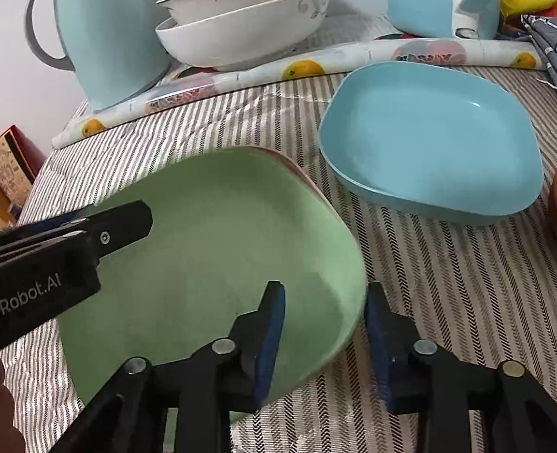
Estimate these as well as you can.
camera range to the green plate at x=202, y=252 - 0.17 metres
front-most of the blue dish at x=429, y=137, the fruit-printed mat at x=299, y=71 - the blue dish
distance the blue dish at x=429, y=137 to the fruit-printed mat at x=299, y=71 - 0.13 metres
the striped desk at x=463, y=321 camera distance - 0.12 metres
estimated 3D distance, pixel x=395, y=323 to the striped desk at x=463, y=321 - 0.07 metres
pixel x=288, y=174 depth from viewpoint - 0.14 metres
